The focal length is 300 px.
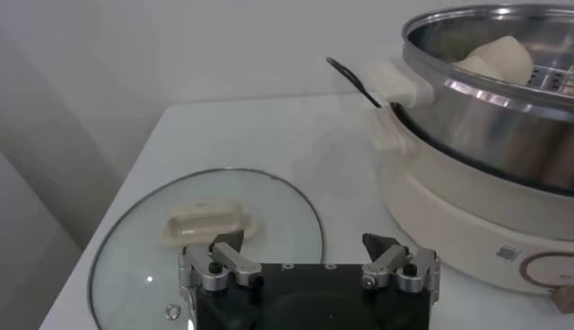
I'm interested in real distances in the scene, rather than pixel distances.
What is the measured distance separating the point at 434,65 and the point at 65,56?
0.665 meters

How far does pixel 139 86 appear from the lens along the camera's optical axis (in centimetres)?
62.3

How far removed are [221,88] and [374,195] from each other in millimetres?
406

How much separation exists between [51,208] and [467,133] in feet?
3.296

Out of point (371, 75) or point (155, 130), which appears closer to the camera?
point (371, 75)

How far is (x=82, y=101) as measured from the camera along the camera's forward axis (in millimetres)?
633

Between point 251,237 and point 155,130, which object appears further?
point 155,130

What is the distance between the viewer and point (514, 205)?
24.5 cm

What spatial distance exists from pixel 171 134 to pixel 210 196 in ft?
0.671

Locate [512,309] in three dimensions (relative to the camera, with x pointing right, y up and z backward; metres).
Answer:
(0.224, -0.143, -0.292)

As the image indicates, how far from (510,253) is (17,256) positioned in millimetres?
779

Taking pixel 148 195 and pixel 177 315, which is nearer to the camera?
pixel 177 315

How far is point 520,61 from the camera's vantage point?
0.333 metres

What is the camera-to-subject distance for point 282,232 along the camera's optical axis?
37.4cm

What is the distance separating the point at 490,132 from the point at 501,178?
1.57 inches

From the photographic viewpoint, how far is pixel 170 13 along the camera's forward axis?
54.4 cm

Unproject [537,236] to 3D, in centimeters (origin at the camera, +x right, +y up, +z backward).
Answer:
(21.6, -6.1, -25.3)

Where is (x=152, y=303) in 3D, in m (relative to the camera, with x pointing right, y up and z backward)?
(-0.142, -0.144, -0.306)

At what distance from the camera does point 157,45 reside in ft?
1.892

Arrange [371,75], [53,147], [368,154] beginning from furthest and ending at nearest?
[53,147], [368,154], [371,75]

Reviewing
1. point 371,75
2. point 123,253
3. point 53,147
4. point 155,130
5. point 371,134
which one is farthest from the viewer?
point 53,147

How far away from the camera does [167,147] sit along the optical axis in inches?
20.94

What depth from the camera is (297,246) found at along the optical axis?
0.357 m
